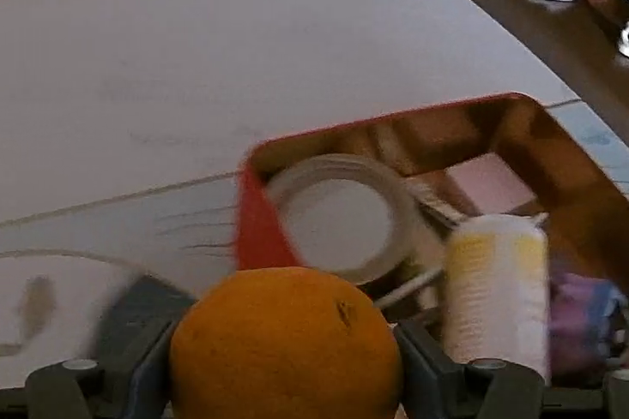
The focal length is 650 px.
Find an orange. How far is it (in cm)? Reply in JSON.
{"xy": [283, 364], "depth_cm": 12.0}
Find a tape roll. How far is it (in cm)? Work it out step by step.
Position in the image: (345, 209)
Endpoints: (272, 178), (413, 249)
Apparent size = √((413 − 272)² + (249 − 178)²) = 158 px
Real size ≈ 7.6 cm
Depth = focal length × real size / apparent size = 650 × 7.6 / 158 = 31.3 cm
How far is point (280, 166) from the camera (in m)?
0.31
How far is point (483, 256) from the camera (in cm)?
25.5
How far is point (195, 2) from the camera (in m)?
0.49
